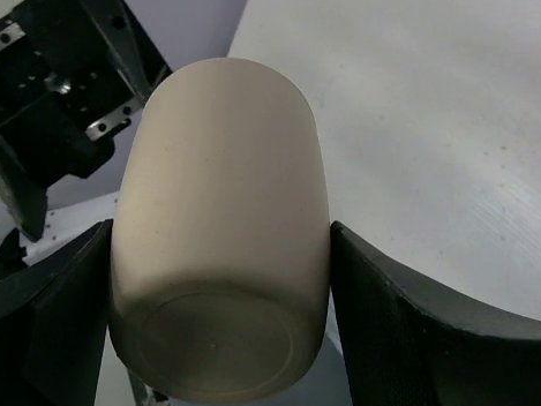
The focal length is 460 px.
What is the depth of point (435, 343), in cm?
6.2
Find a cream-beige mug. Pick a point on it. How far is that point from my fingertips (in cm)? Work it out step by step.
Where the fingertips would meet: pixel (220, 208), depth: about 14.9 cm
Cream-beige mug: pixel (222, 205), depth: about 10.9 cm
Forward = object depth - fingertip depth = 10.9 - 14.9 = -4.0 cm
Right of the fingertips: about 0.1 cm
Down from the fingertips: about -0.5 cm
Straight-line distance = sqrt(forward^2 + right^2 + down^2) = sqrt((-4.0)^2 + 0.1^2 + (-0.5)^2) = 4.0 cm
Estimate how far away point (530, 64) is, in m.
0.367
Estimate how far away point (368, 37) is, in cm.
51.5
